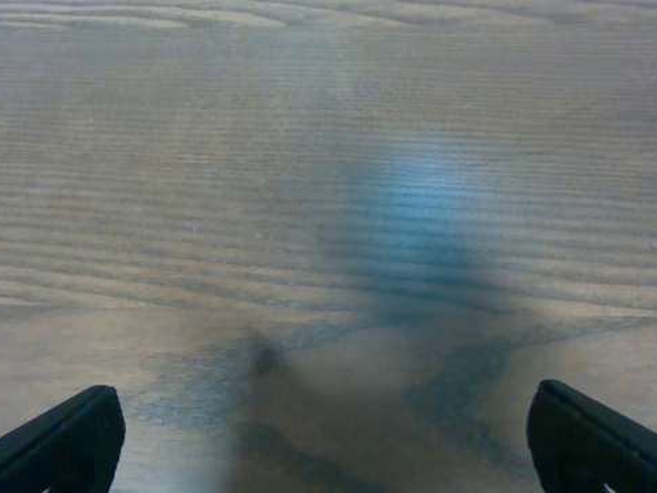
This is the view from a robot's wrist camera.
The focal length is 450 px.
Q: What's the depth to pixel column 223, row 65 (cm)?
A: 25.5
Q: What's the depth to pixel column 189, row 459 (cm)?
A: 16.3
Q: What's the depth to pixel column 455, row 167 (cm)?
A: 21.9
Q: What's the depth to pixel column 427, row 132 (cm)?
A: 22.9
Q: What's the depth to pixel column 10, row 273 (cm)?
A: 19.8
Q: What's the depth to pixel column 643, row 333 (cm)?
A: 18.1
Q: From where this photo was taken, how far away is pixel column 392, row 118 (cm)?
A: 23.4
